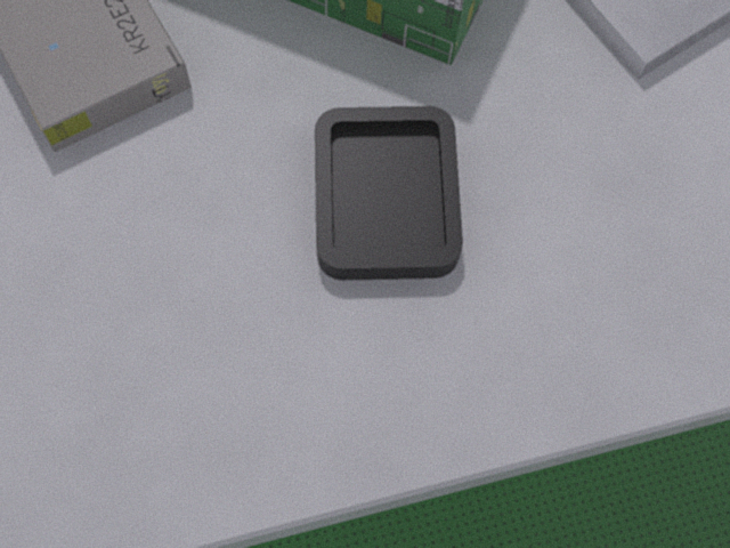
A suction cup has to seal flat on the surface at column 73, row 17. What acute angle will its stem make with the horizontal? Around 90°.
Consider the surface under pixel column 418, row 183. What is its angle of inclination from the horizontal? Around 0°.
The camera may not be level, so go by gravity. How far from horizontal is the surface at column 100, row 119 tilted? Around 90°.
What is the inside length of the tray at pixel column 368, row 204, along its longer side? Around 0.064 metres.
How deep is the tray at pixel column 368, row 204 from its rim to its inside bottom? Around 0.008 metres.
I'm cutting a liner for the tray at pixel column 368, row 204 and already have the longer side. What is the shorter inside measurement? Around 0.049 metres.
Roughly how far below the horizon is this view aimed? Around 70°.
